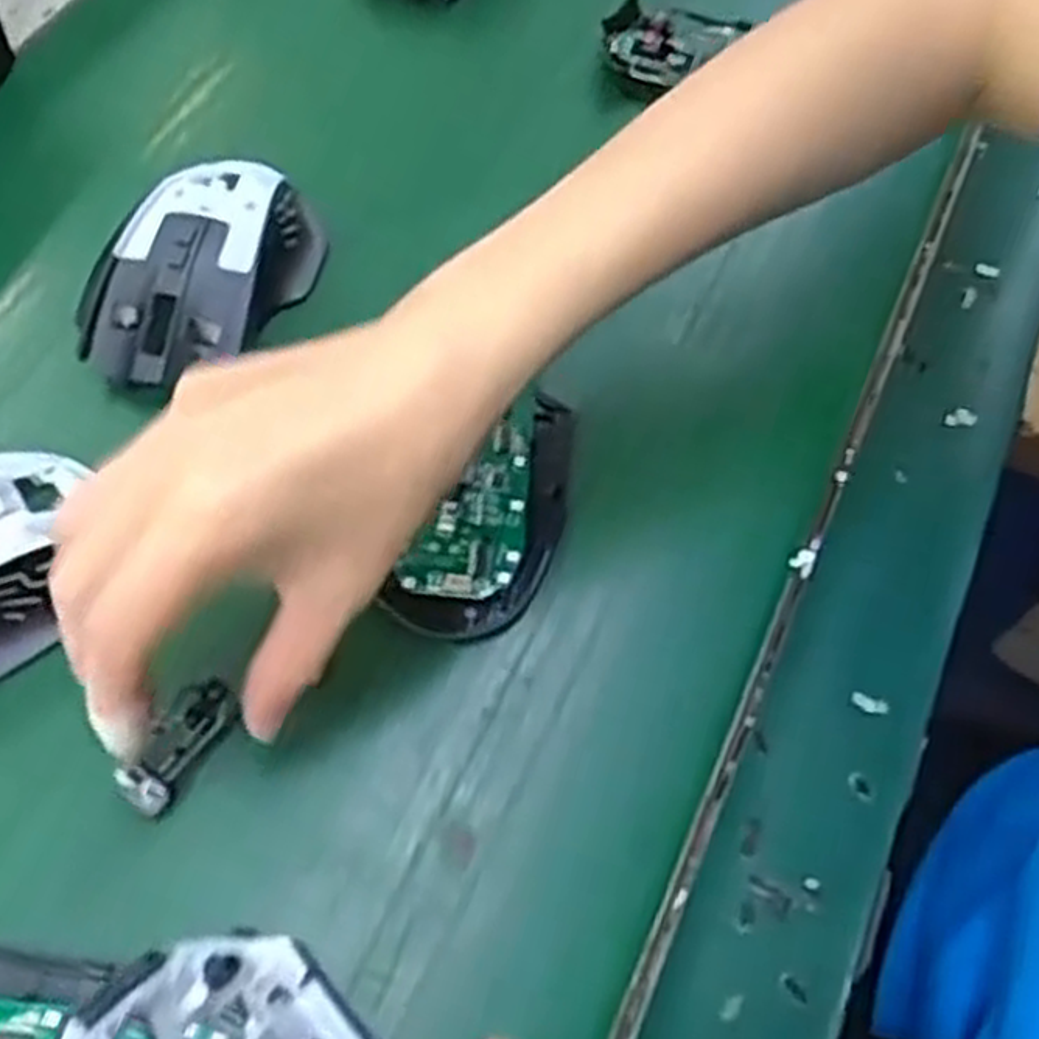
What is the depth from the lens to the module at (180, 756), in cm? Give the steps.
Opposite edges: (227, 683), (130, 804)
Actual span across the view ≈ 4.6 cm
Span in the image = √((227 − 130)² + (804 − 683)²) = 155 px
Focal length ≈ 1170 px
Distance from the camera = focal length × actual span ÷ span in the image = 1170 × 4.6 ÷ 155 = 34.7 cm
